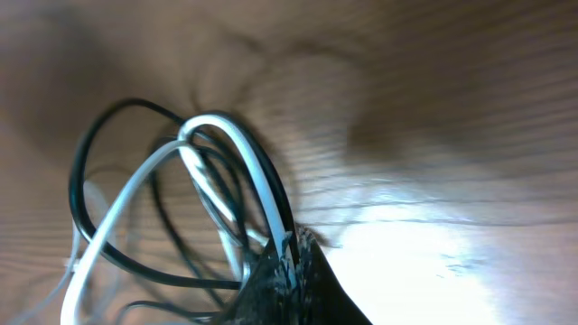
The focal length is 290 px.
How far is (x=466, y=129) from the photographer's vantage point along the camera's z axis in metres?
0.119

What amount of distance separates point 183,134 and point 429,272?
0.486 ft

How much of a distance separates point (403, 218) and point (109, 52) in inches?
8.05

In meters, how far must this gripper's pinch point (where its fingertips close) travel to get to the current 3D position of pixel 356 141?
0.070

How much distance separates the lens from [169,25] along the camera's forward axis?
16.9cm

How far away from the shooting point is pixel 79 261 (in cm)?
24.2

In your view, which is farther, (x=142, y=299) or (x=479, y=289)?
(x=142, y=299)

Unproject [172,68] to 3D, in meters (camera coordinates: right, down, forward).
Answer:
(-0.067, -0.055, 0.173)

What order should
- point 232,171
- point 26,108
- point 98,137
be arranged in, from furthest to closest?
point 26,108 → point 98,137 → point 232,171

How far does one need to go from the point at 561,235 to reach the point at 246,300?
126 millimetres

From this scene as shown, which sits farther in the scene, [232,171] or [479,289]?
[232,171]

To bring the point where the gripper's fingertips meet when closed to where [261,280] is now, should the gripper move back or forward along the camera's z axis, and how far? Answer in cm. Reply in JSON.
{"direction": "back", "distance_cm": 2.9}

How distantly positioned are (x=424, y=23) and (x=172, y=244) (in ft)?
0.633

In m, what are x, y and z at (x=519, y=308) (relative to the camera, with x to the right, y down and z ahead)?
(0.098, 0.062, 0.122)

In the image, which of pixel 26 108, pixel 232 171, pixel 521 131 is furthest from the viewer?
pixel 26 108

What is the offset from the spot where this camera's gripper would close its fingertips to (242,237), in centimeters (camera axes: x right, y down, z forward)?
(-2.6, 1.0, 7.7)

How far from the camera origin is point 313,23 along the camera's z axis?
0.136 meters

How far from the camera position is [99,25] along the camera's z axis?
19.1 centimetres

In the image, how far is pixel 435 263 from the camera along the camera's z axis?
132 mm

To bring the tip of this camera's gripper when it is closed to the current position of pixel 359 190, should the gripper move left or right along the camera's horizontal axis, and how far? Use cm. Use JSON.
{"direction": "right", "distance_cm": 3.5}

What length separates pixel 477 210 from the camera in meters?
0.122

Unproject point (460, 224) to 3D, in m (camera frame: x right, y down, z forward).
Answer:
(0.075, 0.027, 0.126)

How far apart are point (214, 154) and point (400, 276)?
11.7 centimetres

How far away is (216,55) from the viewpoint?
16.0cm

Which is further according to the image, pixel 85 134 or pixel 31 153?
pixel 31 153

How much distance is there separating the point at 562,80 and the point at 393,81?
57 mm

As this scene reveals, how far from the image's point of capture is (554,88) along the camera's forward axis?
0.346 feet
